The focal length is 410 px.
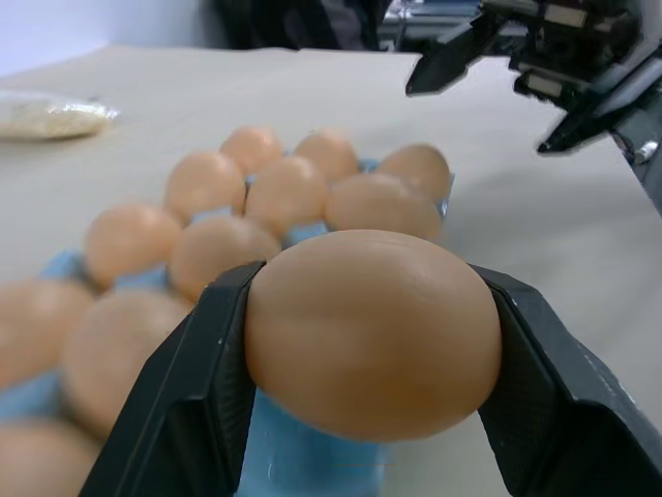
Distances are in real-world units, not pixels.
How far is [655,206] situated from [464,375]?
0.888 feet

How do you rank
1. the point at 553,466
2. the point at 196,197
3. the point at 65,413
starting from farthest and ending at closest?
the point at 196,197 > the point at 65,413 > the point at 553,466

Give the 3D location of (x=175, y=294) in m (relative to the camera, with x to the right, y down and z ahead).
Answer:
(-0.058, 0.017, 0.153)

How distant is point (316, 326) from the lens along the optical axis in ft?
0.23

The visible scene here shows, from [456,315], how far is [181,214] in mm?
157

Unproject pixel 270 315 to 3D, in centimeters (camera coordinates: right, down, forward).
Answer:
(-1.1, 1.2, 7.3)

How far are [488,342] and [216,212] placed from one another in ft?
0.50

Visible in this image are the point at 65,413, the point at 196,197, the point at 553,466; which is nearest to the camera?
the point at 553,466

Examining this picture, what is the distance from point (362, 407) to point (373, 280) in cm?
2.1

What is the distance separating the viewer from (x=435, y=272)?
0.242 ft

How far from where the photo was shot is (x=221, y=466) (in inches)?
2.53

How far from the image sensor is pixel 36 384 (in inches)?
4.61

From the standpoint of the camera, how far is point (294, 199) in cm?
19.2

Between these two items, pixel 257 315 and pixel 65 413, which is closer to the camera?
pixel 257 315

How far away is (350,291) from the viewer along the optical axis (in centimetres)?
7.0

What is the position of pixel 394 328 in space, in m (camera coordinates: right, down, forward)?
(0.011, 0.013, 0.067)

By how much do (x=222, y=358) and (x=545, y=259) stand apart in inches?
7.96

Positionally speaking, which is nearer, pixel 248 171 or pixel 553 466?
pixel 553 466

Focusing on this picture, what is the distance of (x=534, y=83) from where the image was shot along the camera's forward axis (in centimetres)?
22.8

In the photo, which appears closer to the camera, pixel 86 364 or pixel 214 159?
pixel 86 364

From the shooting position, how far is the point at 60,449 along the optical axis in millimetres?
97

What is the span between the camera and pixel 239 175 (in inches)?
8.41

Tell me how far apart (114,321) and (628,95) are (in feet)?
0.74
